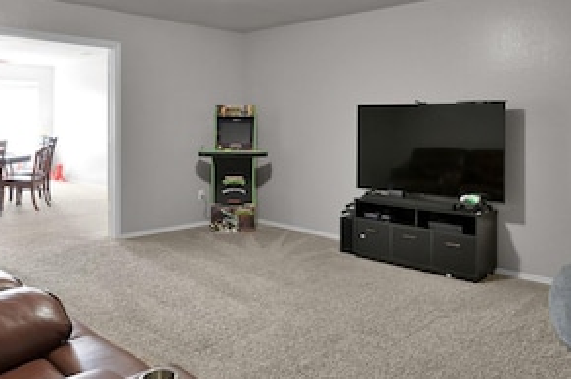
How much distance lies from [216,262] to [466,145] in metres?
2.47

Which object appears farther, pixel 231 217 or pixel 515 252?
pixel 231 217

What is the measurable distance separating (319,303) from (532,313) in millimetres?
1457

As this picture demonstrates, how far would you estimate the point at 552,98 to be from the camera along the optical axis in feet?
13.3

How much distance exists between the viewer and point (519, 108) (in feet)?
14.0

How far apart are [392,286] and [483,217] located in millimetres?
982

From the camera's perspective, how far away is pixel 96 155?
1030 cm

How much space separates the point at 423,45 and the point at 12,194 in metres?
6.93

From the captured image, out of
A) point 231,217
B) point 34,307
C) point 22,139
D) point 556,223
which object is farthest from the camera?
point 22,139

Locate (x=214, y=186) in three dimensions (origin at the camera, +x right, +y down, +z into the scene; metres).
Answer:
(-0.87, -0.07, 6.34)

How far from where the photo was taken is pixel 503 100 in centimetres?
432

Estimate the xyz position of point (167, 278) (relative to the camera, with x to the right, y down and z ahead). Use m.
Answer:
(-0.96, 0.70, 4.31)

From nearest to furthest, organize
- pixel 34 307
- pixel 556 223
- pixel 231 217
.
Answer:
pixel 34 307
pixel 556 223
pixel 231 217

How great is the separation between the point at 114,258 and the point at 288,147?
2.41 meters

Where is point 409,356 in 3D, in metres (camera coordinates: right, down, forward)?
(0.69, 0.91, 2.95)

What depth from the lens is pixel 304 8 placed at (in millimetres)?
5155

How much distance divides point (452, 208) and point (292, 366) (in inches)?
89.9

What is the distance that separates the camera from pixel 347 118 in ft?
18.3

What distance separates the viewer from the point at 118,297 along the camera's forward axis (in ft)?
12.6

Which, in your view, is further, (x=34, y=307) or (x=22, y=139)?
(x=22, y=139)

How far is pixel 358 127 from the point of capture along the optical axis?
5225mm

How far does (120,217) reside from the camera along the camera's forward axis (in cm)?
569

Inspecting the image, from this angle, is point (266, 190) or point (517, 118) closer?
point (517, 118)
